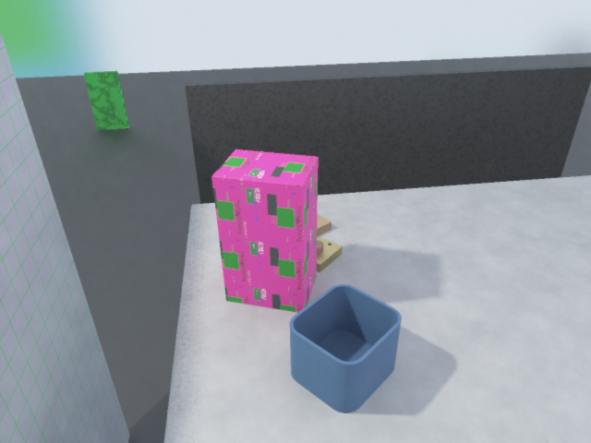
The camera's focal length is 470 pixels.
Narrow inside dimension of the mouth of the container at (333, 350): 97 mm
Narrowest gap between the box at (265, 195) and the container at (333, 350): 54 mm
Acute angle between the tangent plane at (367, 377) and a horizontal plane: 90 deg
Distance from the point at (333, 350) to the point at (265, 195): 231 mm
